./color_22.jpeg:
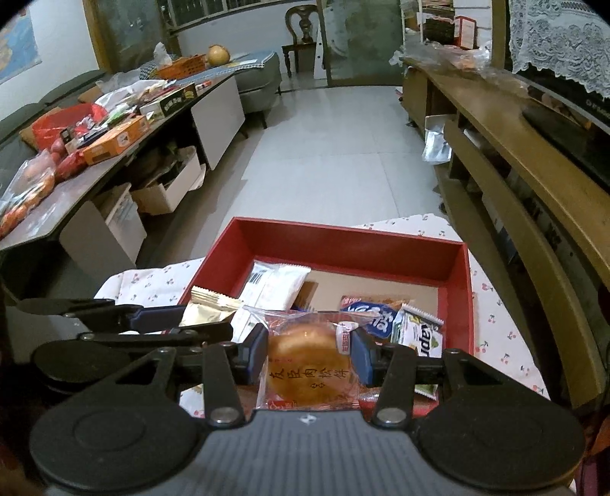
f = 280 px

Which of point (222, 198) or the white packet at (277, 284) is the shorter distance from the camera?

the white packet at (277, 284)

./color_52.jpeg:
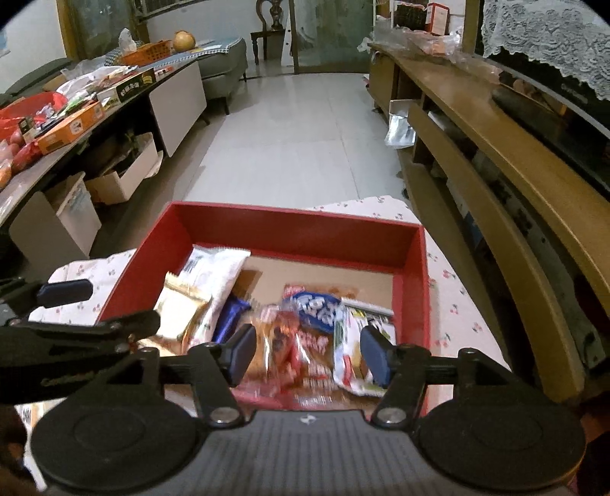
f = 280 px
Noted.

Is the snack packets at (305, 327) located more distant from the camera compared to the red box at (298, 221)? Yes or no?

no

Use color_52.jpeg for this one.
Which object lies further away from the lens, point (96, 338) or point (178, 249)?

point (178, 249)

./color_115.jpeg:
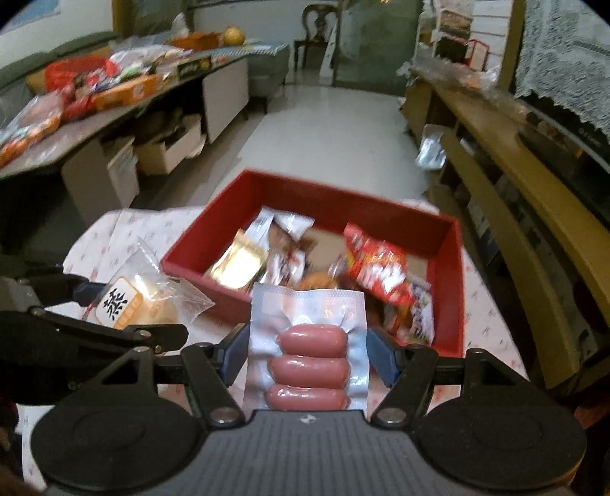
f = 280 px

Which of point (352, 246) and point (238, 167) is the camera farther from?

point (238, 167)

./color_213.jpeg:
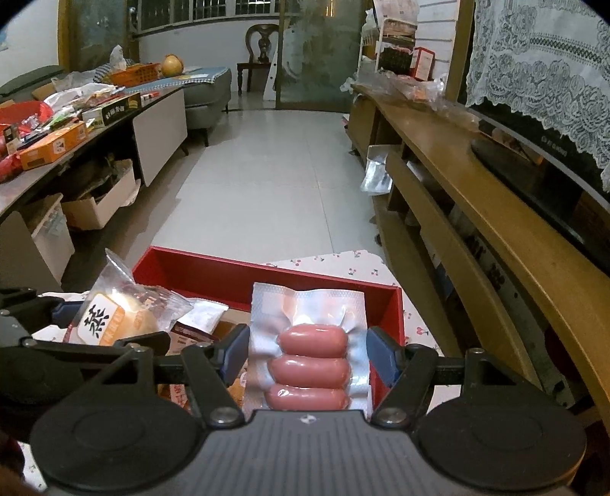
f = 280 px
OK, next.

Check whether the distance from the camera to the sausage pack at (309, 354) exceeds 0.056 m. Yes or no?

yes

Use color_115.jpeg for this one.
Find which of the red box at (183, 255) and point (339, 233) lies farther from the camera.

point (339, 233)

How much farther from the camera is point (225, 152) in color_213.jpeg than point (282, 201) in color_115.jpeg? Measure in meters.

1.030 m

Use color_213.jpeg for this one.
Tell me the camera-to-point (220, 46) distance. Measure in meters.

approx. 2.611 m

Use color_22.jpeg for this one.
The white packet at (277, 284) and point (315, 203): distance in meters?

approx. 0.683 m

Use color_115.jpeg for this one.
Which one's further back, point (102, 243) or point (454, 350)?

point (102, 243)

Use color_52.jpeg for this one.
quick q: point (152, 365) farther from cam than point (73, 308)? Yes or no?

no

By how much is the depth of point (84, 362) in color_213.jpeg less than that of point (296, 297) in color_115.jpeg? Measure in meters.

0.057 m

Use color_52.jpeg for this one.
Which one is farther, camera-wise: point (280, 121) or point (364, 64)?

point (364, 64)

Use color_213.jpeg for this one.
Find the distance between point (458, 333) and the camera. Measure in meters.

approx. 0.496 m

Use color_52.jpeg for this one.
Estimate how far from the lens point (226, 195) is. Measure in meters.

approx. 0.901 m

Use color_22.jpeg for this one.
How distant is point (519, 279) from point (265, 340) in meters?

approx. 0.583 m

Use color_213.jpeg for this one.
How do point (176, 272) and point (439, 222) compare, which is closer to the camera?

point (176, 272)

